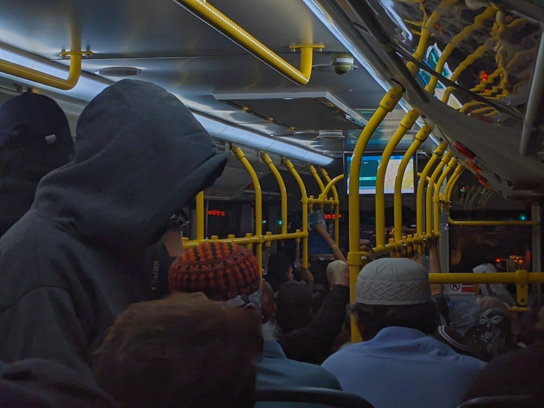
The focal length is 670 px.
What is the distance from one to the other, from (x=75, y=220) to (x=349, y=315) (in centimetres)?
174

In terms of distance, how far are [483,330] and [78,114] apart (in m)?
2.95

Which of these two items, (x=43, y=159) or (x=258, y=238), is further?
(x=258, y=238)

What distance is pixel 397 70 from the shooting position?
7.44ft

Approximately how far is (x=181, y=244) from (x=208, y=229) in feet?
26.3

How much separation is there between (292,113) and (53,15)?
1764mm

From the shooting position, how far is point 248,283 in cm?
150

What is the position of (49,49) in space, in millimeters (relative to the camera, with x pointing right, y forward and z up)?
(-1223, 3676, 849)

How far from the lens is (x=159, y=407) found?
2.67 feet

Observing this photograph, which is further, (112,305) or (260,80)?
(260,80)

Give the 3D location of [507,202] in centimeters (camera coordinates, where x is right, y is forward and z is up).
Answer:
(338, 960, 3)

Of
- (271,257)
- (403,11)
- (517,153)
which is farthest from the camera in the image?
(271,257)

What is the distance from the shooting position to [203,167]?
139cm

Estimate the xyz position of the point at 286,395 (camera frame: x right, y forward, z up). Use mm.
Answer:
(24, 1131, -324)

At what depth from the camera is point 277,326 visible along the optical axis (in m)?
3.30

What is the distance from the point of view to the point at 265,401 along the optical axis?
116cm

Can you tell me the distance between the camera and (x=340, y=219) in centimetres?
1186

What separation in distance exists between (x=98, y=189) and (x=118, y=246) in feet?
0.41

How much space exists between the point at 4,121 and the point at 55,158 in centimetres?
15

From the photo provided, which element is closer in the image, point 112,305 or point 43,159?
point 112,305

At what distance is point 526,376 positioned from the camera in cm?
123

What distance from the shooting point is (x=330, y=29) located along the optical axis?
9.87 feet

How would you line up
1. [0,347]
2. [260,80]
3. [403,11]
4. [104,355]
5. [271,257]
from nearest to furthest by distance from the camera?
1. [104,355]
2. [0,347]
3. [403,11]
4. [260,80]
5. [271,257]
